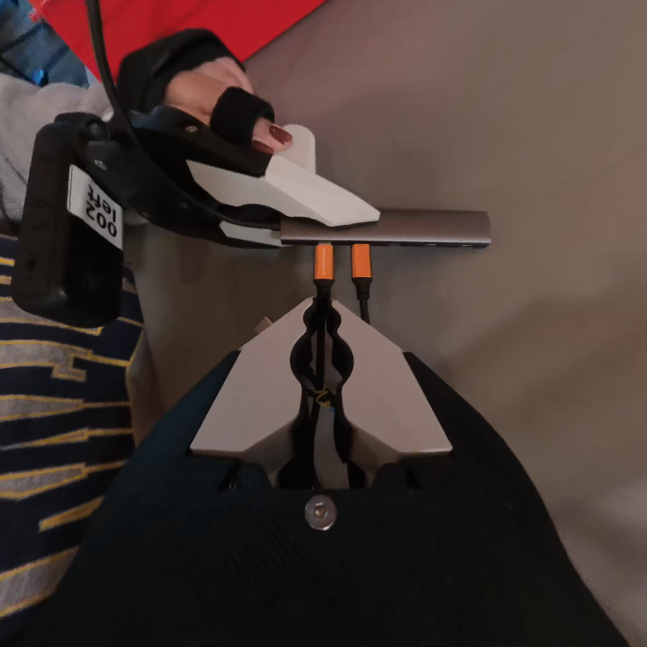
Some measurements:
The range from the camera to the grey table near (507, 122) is 17.1 centimeters.
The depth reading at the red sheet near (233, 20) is 23.7 centimeters.
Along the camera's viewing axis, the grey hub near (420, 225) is 15.5 centimeters out.
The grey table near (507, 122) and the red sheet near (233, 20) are 24.8 centimeters apart.
